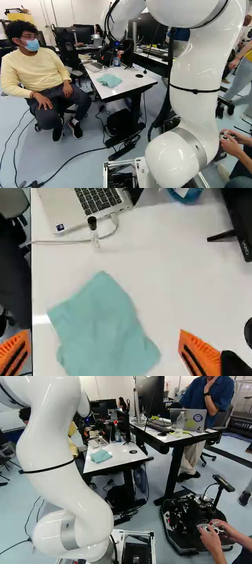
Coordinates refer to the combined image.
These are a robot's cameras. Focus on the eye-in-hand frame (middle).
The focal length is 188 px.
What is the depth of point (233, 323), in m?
0.41
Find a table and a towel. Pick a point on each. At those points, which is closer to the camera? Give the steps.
Table: at (188, 278), depth ≈ 44.1 cm
Towel: at (102, 341), depth ≈ 39.8 cm
Depths: 39.8 < 44.1
Closer to the camera: towel
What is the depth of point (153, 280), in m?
0.44
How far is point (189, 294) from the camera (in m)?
0.43
